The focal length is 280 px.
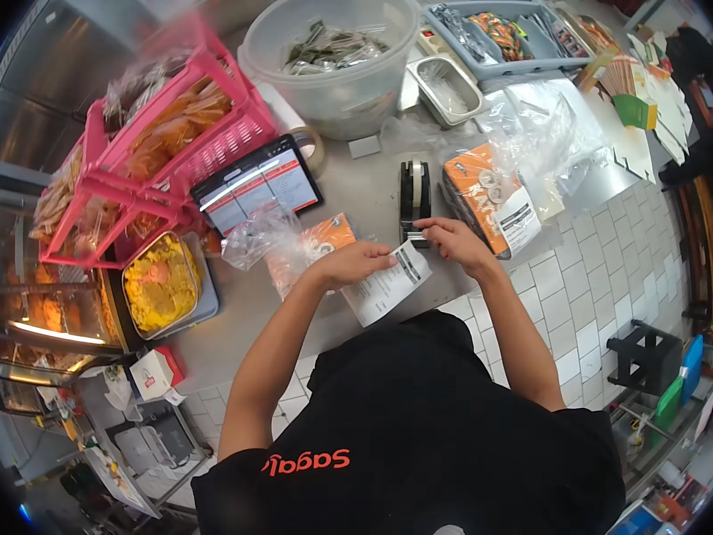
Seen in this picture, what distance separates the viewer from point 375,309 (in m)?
0.44

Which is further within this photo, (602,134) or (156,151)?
(602,134)

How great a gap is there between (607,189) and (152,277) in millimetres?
1257

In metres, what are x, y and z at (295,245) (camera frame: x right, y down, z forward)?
(-0.107, -0.038, 0.474)

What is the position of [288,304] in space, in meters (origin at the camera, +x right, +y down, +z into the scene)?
(-0.097, 0.053, 0.379)

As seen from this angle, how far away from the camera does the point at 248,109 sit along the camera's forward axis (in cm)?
39.7

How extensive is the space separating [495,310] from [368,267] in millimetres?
209

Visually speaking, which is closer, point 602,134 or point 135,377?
point 602,134

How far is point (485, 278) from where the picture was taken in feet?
1.28

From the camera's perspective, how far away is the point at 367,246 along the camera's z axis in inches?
16.85

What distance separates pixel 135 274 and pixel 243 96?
55.2cm

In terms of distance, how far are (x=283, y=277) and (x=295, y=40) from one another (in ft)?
1.64

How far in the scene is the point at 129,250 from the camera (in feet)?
2.14

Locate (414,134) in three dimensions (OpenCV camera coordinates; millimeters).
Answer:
(109, -251, 466)

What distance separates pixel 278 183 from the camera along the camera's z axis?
1.671 feet

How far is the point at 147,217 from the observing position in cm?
55.9

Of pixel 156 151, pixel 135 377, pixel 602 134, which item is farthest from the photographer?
pixel 135 377

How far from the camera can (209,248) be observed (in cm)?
60.1

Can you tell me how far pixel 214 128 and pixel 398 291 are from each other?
16.94 inches

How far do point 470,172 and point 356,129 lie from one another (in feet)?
0.81

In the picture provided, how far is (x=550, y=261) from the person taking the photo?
1.27m

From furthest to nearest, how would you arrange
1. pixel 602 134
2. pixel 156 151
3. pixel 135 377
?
pixel 135 377
pixel 602 134
pixel 156 151
